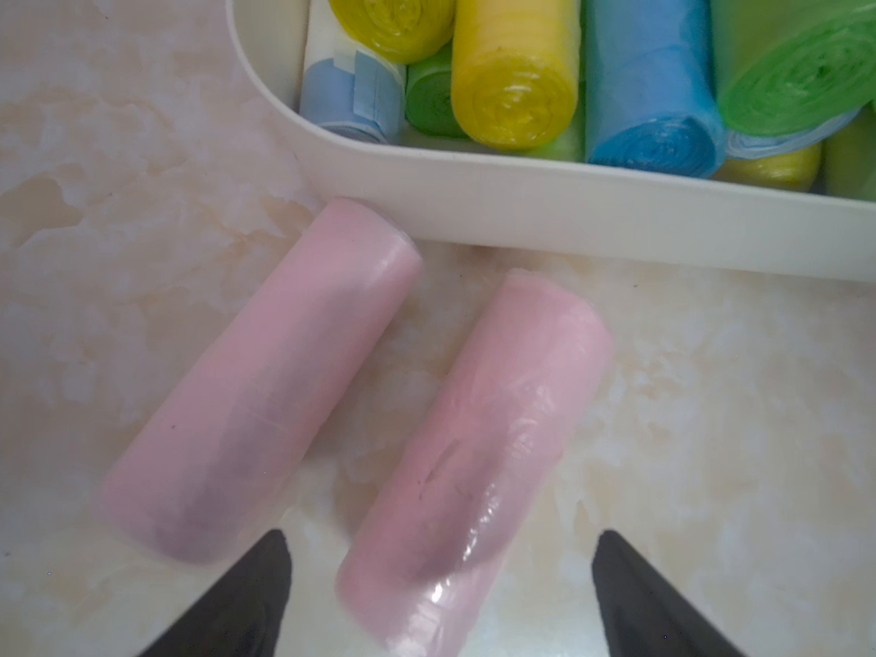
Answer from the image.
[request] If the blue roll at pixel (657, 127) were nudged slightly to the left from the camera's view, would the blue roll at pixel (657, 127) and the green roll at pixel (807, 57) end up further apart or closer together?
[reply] further apart
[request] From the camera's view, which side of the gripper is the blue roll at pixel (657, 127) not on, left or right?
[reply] left
